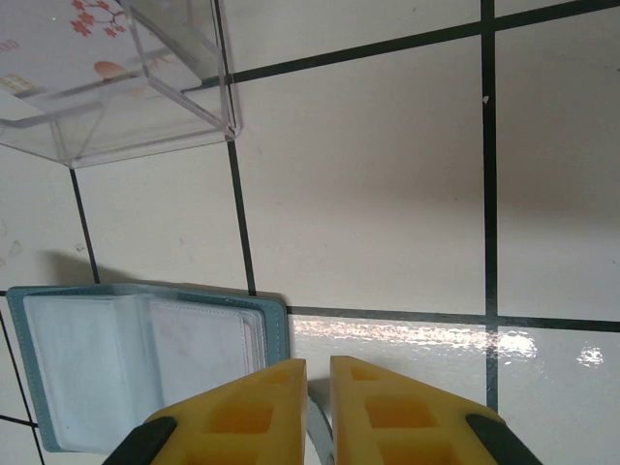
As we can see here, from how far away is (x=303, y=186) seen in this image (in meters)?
0.155

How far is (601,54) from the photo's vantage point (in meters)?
0.111

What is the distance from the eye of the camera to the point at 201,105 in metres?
0.161

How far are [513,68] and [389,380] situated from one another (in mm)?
105

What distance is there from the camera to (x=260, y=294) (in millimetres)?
175

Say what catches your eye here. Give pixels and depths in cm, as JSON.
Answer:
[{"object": "card holder", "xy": [146, 359], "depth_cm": 19.9}, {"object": "box", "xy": [146, 108], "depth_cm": 17.1}]

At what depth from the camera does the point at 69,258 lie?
8.53 inches

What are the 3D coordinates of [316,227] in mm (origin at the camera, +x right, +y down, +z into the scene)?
(3, -4, 157)

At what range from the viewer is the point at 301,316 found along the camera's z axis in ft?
0.555

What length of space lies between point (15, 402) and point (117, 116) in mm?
235

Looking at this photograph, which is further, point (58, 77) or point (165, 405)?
point (165, 405)

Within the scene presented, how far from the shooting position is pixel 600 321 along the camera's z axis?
127 millimetres

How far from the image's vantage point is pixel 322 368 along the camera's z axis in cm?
17.1

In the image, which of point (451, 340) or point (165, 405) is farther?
point (165, 405)

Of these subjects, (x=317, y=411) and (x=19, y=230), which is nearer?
(x=317, y=411)

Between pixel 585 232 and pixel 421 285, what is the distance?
0.183 ft

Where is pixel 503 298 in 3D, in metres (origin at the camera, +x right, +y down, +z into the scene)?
(0.070, 0.022, 0.137)

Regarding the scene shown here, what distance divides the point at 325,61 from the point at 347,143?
0.031m
